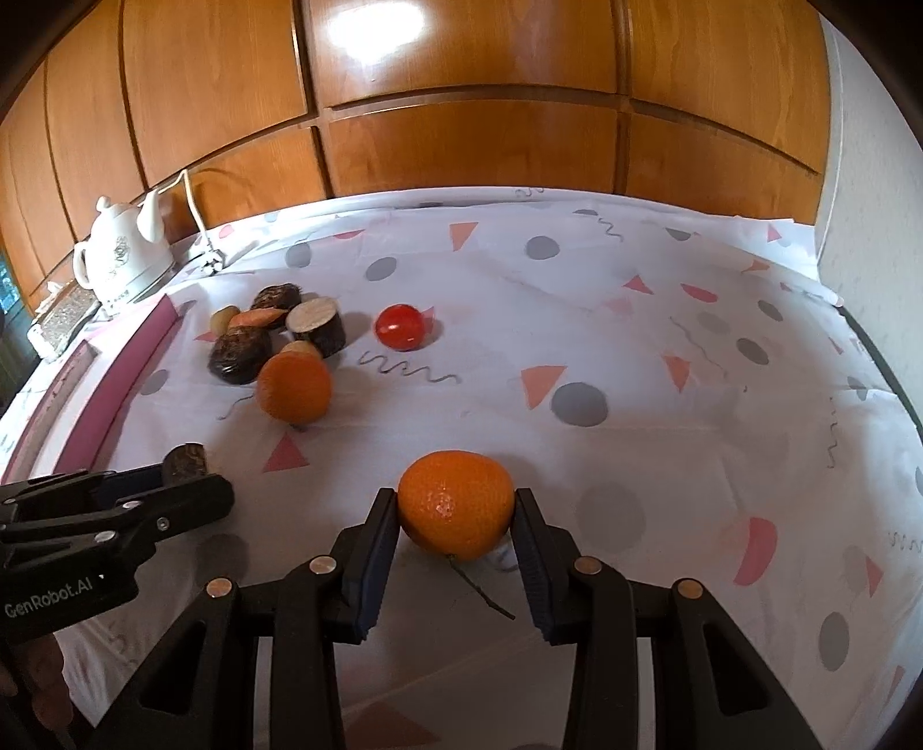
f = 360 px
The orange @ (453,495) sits 10 centimeters from the camera.
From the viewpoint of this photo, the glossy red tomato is 20 centimeters away.
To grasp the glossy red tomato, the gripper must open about 3 centimeters.
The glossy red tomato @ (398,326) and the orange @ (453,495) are 13 centimeters apart.
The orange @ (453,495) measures 4 centimeters across.
